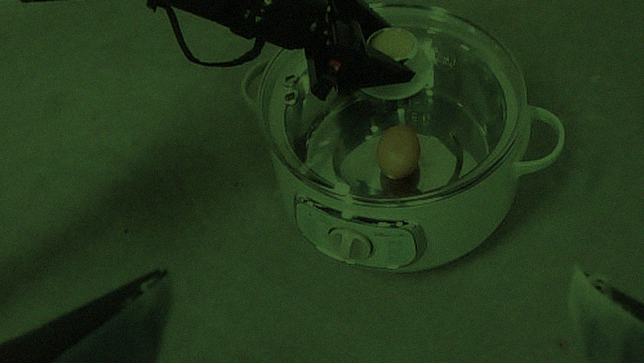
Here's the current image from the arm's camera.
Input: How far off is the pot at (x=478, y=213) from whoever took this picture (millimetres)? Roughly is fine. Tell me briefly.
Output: Roughly 507 mm.
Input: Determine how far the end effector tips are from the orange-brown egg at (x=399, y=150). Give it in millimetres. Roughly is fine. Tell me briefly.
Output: About 423 mm.
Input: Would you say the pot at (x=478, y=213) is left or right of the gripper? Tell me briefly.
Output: Right, that's it.
